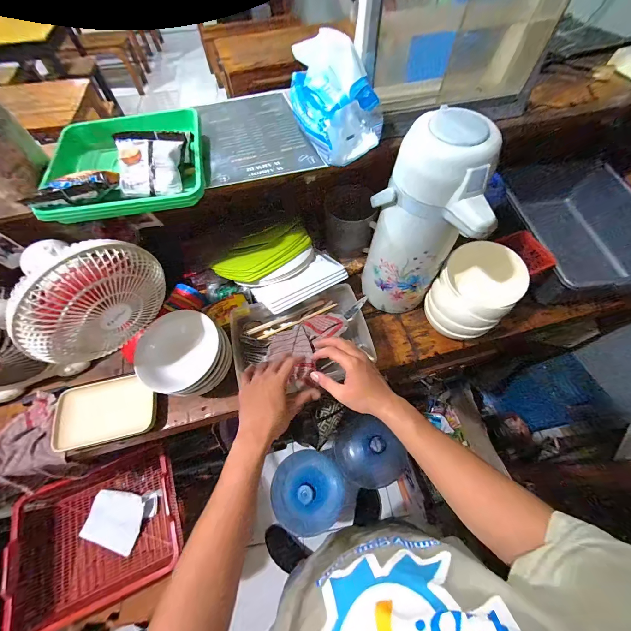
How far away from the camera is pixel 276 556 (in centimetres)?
118.4

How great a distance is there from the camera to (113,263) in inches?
16.18

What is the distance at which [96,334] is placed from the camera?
1.460 ft

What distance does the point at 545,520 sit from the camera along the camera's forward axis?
31.4 cm

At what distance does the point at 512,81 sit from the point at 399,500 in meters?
1.47

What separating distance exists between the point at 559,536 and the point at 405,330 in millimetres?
431

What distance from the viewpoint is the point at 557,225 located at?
0.86m

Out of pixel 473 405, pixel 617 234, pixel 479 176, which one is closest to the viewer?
pixel 479 176

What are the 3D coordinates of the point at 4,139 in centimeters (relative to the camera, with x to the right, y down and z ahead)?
(-43.5, -24.7, 39.7)

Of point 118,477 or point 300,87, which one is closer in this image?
point 300,87

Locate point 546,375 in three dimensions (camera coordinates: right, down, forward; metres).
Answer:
(1.010, 0.263, 1.239)

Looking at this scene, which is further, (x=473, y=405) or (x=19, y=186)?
(x=473, y=405)

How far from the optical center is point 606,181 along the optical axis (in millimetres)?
711

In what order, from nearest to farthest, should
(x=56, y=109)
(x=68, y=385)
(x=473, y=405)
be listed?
1. (x=68, y=385)
2. (x=473, y=405)
3. (x=56, y=109)

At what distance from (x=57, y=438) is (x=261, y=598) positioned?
3.311ft

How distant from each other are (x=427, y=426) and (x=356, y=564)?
208mm

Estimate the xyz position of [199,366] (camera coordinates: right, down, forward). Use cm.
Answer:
(-23.1, 10.1, 56.2)

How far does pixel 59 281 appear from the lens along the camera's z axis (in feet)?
1.20

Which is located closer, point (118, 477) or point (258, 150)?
point (258, 150)

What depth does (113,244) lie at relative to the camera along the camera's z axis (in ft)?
1.35

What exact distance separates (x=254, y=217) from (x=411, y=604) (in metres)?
0.72

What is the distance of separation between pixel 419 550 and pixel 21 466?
0.76 metres

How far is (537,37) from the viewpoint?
1.595 ft
